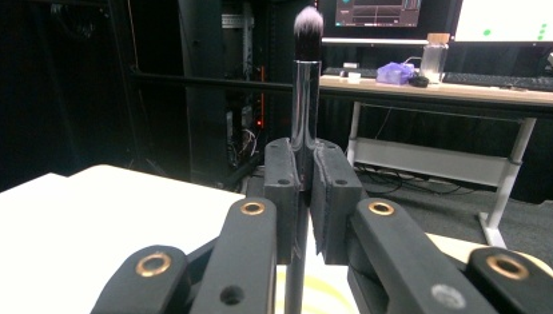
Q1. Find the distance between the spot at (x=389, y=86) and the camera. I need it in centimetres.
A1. 107 cm.

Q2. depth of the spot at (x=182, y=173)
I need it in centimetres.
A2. 158 cm.

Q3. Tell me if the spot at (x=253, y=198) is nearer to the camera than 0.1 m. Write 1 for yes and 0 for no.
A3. 1

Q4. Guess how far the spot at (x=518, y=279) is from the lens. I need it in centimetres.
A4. 5 cm.

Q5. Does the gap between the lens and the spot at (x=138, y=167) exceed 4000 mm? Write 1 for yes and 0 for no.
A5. 0

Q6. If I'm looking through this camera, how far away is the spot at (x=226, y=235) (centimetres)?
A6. 6 cm.

